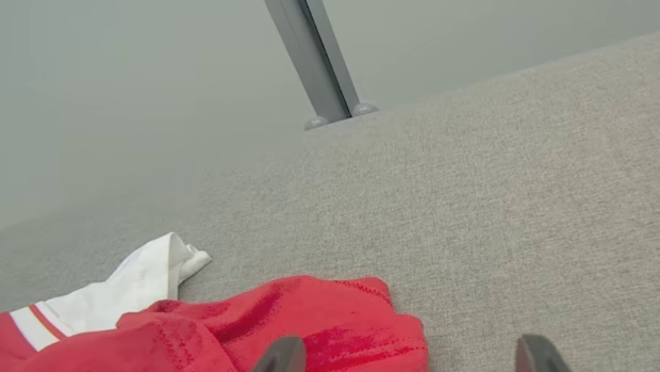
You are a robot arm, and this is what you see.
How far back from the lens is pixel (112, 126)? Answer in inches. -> roughly 32.6 in
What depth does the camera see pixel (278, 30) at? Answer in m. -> roughly 0.723 m
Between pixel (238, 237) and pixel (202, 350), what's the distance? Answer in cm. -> roughly 12.3 cm
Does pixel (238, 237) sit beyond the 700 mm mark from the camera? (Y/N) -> N
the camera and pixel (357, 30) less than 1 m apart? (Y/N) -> Y
